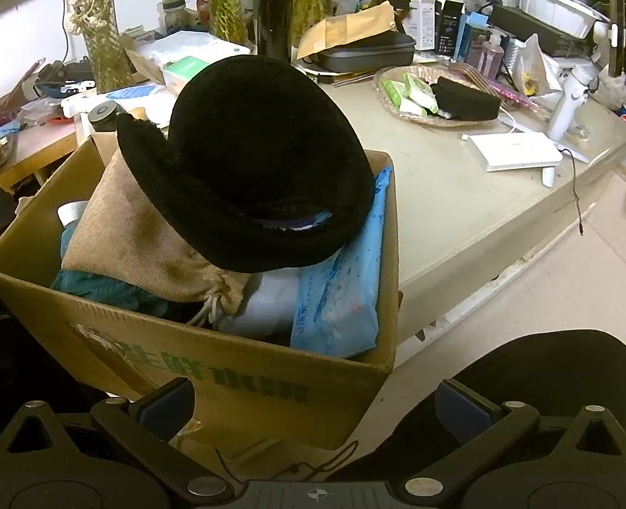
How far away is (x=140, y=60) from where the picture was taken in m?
0.60

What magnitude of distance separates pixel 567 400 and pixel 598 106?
3.808 feet

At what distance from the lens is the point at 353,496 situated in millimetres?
51

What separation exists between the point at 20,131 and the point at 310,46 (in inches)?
33.00

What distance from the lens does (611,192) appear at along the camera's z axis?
3.182ft

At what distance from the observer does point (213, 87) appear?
0.721 ft

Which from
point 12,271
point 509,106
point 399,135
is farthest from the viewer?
point 509,106

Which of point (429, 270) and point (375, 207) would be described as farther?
point (429, 270)

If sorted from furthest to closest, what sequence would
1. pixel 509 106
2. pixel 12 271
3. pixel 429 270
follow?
pixel 509 106, pixel 429 270, pixel 12 271

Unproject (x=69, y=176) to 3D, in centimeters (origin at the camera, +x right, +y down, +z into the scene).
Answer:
(-20.4, -7.1, 26.0)

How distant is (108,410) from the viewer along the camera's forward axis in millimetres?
76

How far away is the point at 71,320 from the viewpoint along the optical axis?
0.17 m

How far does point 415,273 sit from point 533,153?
0.34 m

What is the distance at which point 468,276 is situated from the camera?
50.3 centimetres

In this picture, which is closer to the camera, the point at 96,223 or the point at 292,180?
the point at 96,223

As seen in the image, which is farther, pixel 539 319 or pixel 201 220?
pixel 539 319

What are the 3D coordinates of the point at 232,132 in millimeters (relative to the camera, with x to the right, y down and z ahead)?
(-53, -82, 233)

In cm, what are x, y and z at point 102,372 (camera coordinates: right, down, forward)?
(-15.2, 8.1, 22.5)

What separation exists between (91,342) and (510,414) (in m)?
0.21

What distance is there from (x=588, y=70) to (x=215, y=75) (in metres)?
0.61

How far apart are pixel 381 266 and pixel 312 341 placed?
0.06 meters

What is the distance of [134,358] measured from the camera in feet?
0.62

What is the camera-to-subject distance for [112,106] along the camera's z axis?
1.815 feet
